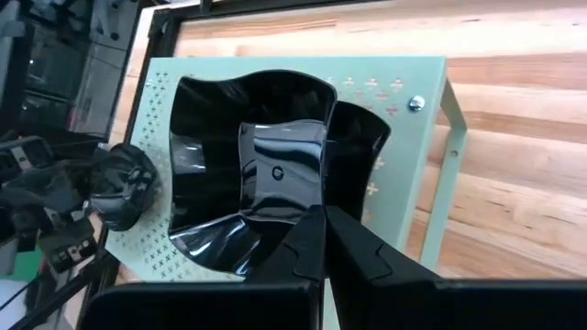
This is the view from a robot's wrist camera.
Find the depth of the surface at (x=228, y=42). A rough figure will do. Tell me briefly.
It's about 510 mm away.
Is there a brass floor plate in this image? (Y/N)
N
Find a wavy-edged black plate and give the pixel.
(x=252, y=174)
